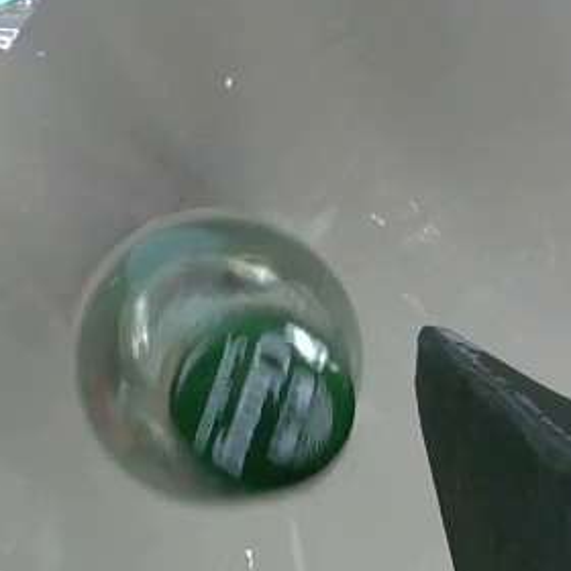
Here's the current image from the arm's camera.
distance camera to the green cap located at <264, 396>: 11 cm.
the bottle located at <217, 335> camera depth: 11 cm.
